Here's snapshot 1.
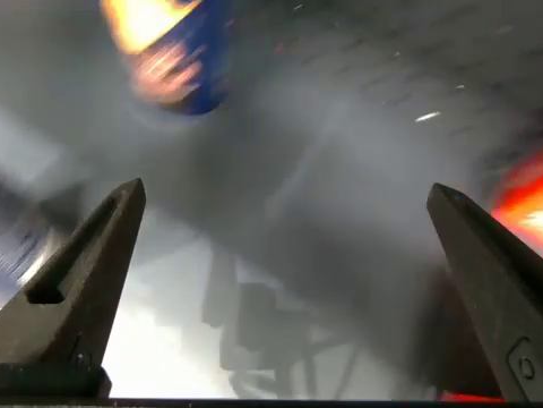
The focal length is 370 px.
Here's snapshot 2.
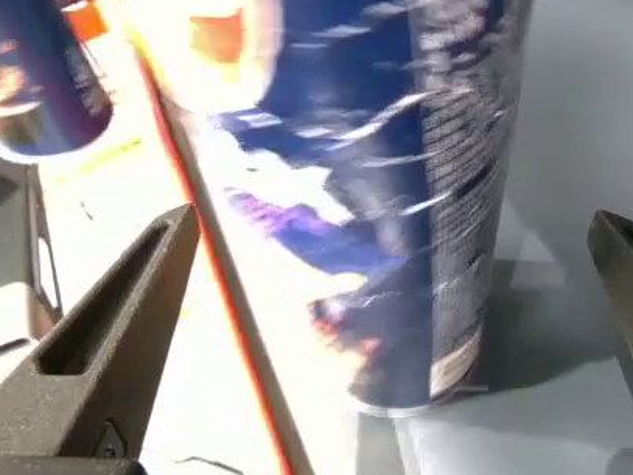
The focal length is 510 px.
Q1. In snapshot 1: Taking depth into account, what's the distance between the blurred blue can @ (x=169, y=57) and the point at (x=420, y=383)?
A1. 26.8 cm.

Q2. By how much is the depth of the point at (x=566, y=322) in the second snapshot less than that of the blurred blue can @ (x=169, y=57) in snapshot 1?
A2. 3.5 cm.

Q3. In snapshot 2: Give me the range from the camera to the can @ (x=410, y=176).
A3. 9.1 cm.

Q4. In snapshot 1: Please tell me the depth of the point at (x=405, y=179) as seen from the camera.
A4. 31.1 cm.

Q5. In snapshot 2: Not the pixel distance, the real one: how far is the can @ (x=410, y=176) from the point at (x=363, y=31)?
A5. 3.0 cm.

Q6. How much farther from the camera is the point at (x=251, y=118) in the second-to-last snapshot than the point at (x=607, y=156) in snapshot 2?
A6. 7.2 cm.

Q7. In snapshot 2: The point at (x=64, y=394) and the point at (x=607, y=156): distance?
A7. 25.9 cm.

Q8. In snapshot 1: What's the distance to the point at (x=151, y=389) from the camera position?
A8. 21.8 cm.

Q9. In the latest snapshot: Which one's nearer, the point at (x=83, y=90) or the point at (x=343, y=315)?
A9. The point at (x=343, y=315).

